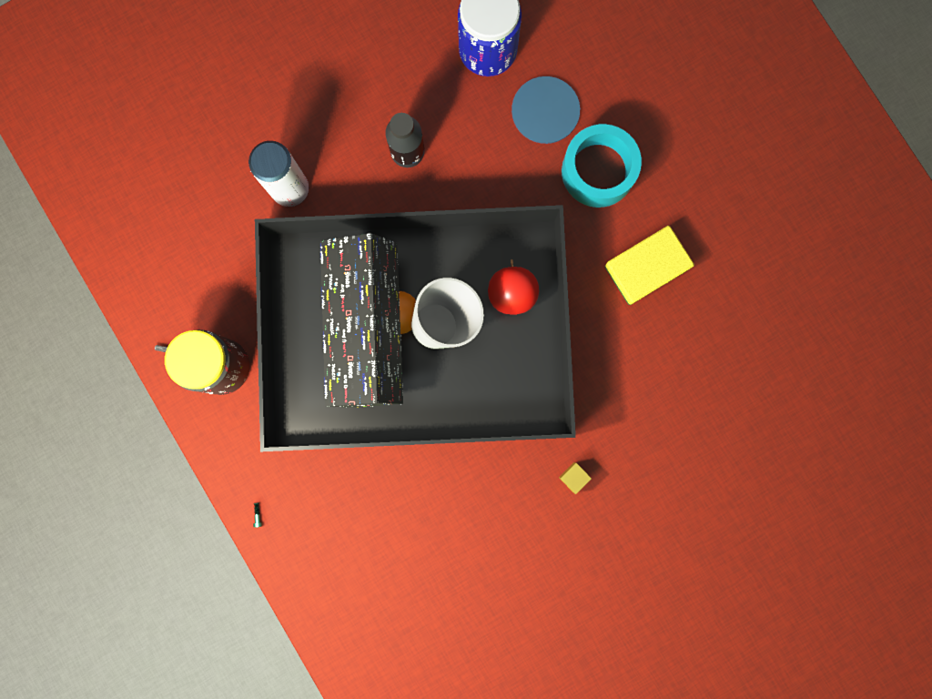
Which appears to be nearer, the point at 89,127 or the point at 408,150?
the point at 408,150

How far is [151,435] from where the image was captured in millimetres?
2110

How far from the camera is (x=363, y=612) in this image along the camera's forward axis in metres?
1.229

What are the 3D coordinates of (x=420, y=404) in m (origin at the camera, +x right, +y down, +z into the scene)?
(-0.062, 0.074, 1.251)

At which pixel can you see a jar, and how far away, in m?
(489, 35), 1.167 m

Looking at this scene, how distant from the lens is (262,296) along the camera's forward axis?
3.957ft

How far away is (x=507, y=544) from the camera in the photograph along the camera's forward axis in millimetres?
1236

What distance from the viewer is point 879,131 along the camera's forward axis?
50.55 inches

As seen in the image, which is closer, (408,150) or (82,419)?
(408,150)

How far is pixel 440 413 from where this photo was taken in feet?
4.099

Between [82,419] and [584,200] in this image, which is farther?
[82,419]

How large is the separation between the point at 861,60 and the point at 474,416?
1.517 m

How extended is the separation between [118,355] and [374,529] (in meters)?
1.137

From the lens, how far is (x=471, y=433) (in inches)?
49.08

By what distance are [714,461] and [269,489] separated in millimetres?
597

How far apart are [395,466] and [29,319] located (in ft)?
4.240

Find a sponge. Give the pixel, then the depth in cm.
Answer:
(649, 265), 124.1 cm

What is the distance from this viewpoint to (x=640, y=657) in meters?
1.222

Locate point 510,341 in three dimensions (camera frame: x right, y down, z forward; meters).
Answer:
(0.060, -0.010, 1.257)
